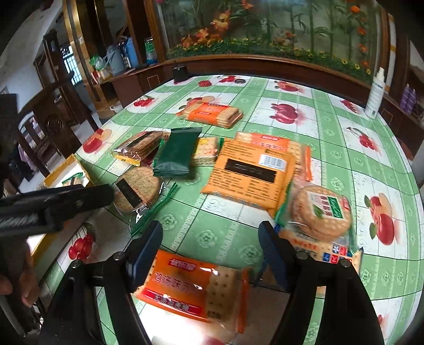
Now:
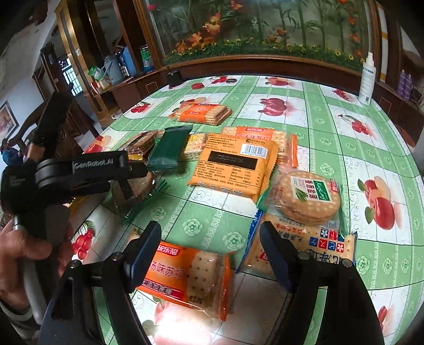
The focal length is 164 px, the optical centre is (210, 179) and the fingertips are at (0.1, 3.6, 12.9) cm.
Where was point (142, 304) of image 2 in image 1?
[153, 317]
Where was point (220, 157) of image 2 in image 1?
[237, 166]
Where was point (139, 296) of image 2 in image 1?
[152, 311]
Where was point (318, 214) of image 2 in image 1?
[333, 232]
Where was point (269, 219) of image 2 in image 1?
[287, 234]
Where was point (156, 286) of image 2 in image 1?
[171, 302]
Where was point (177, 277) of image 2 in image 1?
[194, 293]
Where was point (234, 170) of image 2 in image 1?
[252, 181]
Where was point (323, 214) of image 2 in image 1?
[337, 232]
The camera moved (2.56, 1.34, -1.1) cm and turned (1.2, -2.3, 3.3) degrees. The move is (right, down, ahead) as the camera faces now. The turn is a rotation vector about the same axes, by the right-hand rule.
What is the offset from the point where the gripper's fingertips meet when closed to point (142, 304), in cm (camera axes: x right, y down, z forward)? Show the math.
In image 1: (153, 317)
Lens distortion: too large to triangulate
Depth by eye ≈ 12.2 cm
Right of the camera ≈ -7.0 cm
Down from the camera ≈ 12.9 cm
Offset = (right, down, depth) − fingertips = (-7.0, 12.9, 12.2) − (0.1, 3.6, 12.9) = (-7.1, 9.3, -0.7) cm
Would the fingertips close on that exact spot? no
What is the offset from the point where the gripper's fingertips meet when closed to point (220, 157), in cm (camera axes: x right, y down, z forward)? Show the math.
In image 1: (237, 166)
Lens distortion: small
Without the rotation = (237, 166) rotated by (-1.2, 2.3, -3.3) degrees = (243, 168)
Shift in x = 243 − 220 = 23 px
Pixels from centre = 243 − 210 = 33 px
Depth = (focal length × move right − pixels from centre × move ahead) / shift = (164 × 2.56 − 33 × (-1.1)) / 23 = (419.84 − (-36.3)) / 23 = 456.14 / 23 = 19.8 cm
Right of the camera = (x − centre x) × depth / focal length = (220 − 210) × 19.8 / 164 = 1.2 cm
Down from the camera = (y − centre y) × depth / focal length = (157 − 179) × 19.8 / 164 = -2.7 cm
Offset = (right, down, depth) − fingertips = (1.2, -2.7, 19.8) − (0.1, 3.6, 12.9) = (1.1, -6.3, 6.9) cm
Would the fingertips close on that exact spot? no
